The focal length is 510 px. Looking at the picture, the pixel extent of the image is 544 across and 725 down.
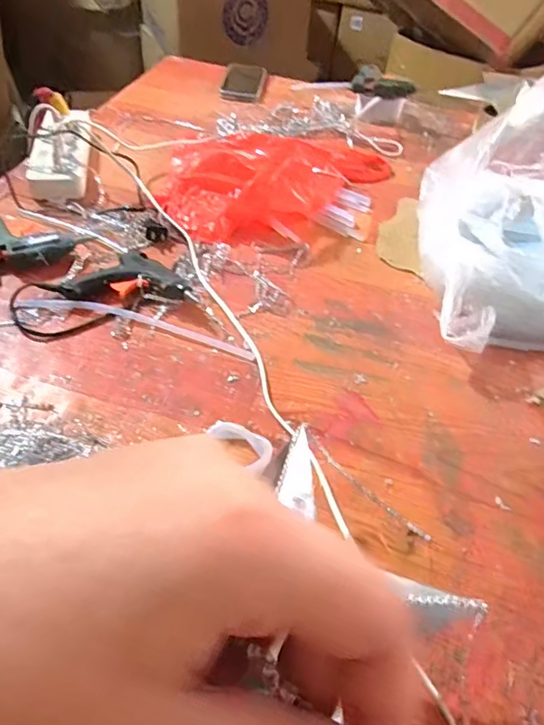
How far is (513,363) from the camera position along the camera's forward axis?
554mm

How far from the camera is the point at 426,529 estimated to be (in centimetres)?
41.1

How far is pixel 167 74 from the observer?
1.11m

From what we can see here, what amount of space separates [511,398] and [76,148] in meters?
0.70

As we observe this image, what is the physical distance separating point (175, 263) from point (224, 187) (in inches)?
7.24

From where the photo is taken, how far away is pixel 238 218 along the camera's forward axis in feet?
2.19

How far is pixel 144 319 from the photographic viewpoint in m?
0.56

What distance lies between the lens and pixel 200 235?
670mm

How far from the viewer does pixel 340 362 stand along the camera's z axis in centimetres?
53.7

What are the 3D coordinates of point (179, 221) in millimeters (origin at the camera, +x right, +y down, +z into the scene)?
(-123, -187, 679)

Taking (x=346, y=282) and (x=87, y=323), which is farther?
(x=346, y=282)

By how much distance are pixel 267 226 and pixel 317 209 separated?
0.08 meters

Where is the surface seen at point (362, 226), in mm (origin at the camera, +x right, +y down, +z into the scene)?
(128, -192, 720)

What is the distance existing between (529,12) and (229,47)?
44.51 inches

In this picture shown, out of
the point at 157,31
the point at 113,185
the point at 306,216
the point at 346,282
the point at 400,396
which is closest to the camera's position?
the point at 400,396

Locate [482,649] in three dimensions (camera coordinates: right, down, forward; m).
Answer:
(0.145, 0.198, 0.352)

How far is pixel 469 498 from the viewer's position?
435mm

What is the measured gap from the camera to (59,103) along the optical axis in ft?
2.54

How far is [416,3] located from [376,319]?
6.716 ft

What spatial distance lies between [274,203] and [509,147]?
32.0 cm

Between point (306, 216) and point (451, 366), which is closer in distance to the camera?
point (451, 366)

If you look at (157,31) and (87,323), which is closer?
(87,323)

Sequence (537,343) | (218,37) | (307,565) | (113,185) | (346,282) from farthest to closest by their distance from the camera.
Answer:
(218,37)
(113,185)
(346,282)
(537,343)
(307,565)
